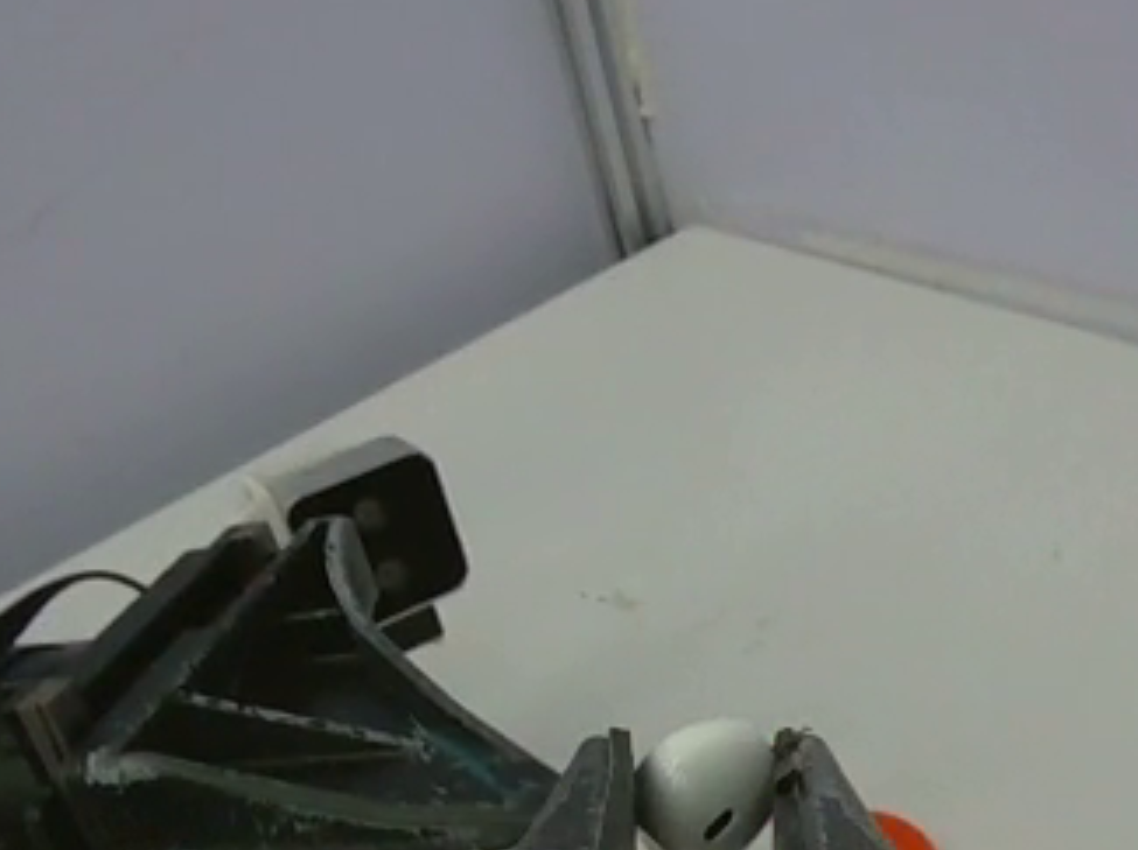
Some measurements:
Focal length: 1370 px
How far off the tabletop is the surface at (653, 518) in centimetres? 0.0
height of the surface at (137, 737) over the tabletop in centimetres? 18.0
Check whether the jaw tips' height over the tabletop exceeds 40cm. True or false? False
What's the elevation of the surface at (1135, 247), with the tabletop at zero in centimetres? 4.4
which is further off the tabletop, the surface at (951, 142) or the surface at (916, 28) surface at (916, 28)
